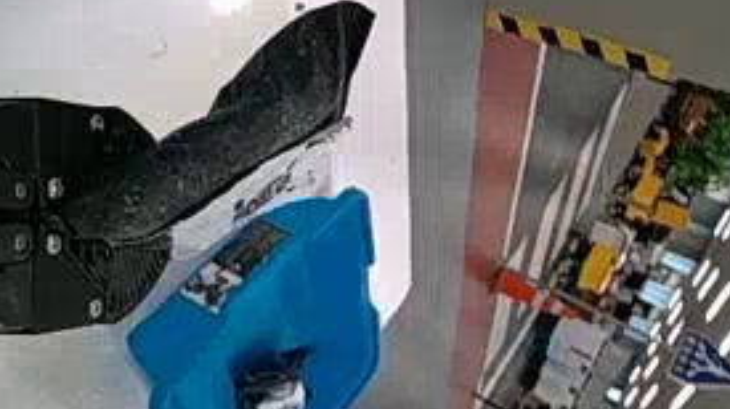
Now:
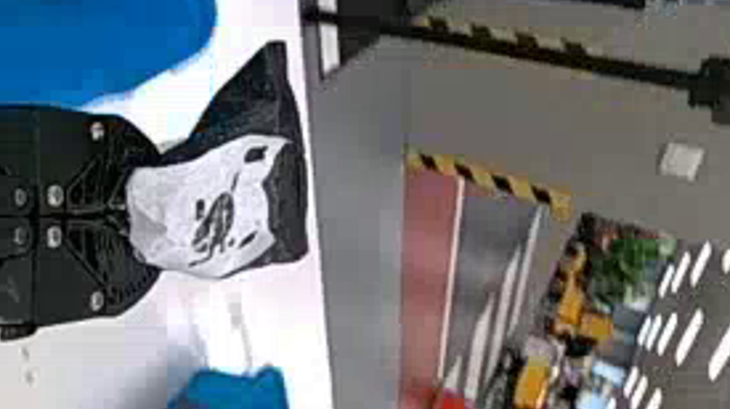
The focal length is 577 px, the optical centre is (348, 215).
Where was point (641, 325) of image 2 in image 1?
[719, 216]
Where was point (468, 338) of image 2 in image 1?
[536, 219]
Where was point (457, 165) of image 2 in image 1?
[541, 28]
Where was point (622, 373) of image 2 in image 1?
[693, 264]
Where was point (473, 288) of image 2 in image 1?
[546, 168]
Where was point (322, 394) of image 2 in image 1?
[401, 242]
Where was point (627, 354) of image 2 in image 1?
[701, 245]
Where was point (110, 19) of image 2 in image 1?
out of view
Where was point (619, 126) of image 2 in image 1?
out of view
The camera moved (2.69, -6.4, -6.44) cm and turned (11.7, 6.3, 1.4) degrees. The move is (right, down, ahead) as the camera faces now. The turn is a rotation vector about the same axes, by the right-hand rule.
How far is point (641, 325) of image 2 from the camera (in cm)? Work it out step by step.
In image 1: (719, 216)
Lens distortion: small
Without the rotation = (719, 216) rotated by (-11.7, -6.3, -1.4) degrees = (642, 324)
Disparity in x = 642 - 641 = 1 px, too small to triangulate
Estimated depth ≈ 1030.0 cm
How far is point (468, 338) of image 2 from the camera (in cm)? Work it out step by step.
In image 1: (536, 219)
Lens distortion: small
Without the rotation = (536, 219) rotated by (-11.7, -6.3, -1.4) degrees = (473, 333)
Disparity in x = 473 - 468 = 5 px, too small to triangulate
Estimated depth ≈ 566.1 cm
